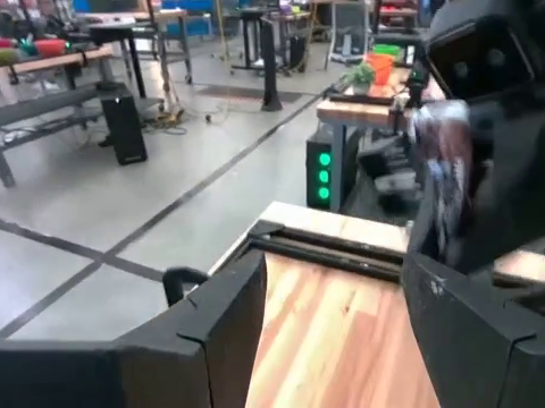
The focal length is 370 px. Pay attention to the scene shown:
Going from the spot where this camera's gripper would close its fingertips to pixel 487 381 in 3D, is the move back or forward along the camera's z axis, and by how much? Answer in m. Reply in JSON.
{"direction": "back", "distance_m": 0.045}

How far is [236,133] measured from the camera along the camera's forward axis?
4.044 m

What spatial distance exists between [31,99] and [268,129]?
84.89 inches

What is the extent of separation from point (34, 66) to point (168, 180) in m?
1.404

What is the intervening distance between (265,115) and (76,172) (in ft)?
7.055

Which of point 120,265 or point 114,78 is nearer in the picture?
point 120,265

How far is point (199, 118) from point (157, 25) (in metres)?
1.119

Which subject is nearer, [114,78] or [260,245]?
[260,245]

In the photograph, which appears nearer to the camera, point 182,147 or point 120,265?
point 120,265

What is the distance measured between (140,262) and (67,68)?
256.8 cm

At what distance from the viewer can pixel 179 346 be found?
5.8cm

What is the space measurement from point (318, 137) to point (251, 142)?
1615 millimetres

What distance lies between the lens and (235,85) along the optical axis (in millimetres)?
5612

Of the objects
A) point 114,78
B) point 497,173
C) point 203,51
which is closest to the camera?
point 497,173

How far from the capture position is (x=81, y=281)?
208.3cm

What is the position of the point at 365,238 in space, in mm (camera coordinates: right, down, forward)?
(198, 74, 772)

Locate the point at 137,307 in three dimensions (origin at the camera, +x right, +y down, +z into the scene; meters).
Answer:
(-0.663, 0.516, 1.878)

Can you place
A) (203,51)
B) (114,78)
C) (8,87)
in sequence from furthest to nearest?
(203,51) → (114,78) → (8,87)

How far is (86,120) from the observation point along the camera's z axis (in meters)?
3.907

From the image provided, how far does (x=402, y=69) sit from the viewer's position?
208.4cm

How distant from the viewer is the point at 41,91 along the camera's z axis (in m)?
3.652

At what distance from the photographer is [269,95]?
15.442ft

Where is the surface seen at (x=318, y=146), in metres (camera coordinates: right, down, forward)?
(0.287, -0.354, 2.261)

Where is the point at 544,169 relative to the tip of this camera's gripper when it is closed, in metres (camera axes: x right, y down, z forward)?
(0.100, -0.035, 0.043)

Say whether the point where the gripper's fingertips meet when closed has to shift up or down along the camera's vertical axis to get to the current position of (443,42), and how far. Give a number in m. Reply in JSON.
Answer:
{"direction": "up", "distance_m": 0.102}

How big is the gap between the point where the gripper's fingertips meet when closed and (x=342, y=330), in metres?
0.510

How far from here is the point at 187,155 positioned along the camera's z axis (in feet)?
11.651
